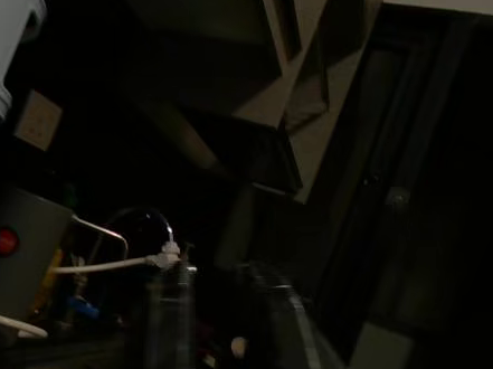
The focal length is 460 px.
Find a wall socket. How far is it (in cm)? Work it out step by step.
Position in the image: (39, 119)
Endpoints: (30, 143), (47, 99)
Apparent size = √((47 − 30)² + (143 − 99)²) = 47 px
True size ≈ 8.5 cm
Distance from the camera = focal length × true size / apparent size = 460 × 8.5 / 47 = 83.2 cm
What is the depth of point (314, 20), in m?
0.869
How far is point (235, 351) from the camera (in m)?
0.089
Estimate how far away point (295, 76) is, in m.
0.885
